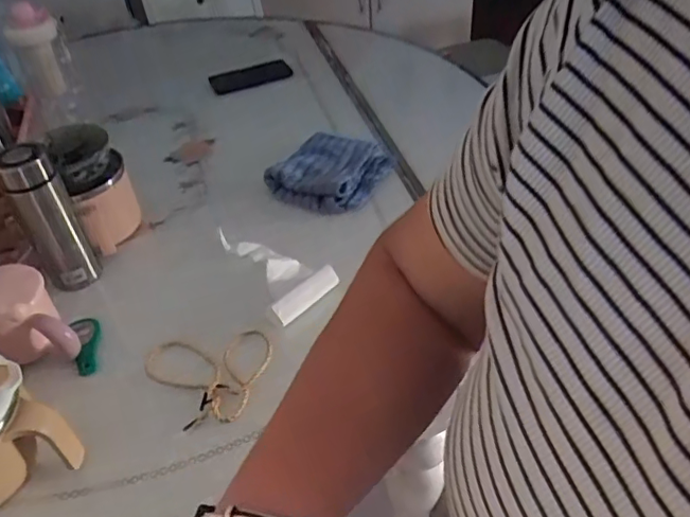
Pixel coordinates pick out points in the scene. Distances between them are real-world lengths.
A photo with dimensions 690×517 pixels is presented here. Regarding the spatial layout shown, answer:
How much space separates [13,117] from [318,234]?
1779mm

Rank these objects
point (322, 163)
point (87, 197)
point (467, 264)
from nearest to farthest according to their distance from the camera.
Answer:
1. point (467, 264)
2. point (87, 197)
3. point (322, 163)

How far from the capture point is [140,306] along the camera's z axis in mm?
917

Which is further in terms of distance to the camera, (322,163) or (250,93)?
(250,93)

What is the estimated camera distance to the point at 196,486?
0.601 m

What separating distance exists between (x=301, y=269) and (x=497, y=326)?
2.034ft

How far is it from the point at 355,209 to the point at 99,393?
48.3 cm

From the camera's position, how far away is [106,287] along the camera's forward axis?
3.027 ft

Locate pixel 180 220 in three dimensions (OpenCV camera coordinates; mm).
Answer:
(-289, -66, 1055)

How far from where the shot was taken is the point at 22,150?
870 mm

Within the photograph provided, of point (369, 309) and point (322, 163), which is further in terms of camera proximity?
point (322, 163)

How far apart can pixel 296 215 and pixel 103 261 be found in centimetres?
31.4

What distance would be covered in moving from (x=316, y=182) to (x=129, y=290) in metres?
0.361

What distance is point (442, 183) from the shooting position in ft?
1.146

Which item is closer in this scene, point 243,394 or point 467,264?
point 467,264

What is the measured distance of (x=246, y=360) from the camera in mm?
715

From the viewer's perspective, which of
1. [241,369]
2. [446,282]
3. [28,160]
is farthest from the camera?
[28,160]

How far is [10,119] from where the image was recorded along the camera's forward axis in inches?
85.33

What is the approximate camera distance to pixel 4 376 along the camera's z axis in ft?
1.928

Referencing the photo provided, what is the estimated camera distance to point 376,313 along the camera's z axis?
14.37 inches

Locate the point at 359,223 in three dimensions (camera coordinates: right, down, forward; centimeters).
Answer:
(2.4, -5.7, 96.0)

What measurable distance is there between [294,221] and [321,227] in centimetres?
5.0

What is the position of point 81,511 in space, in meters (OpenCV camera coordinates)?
(-0.259, 0.248, 0.588)
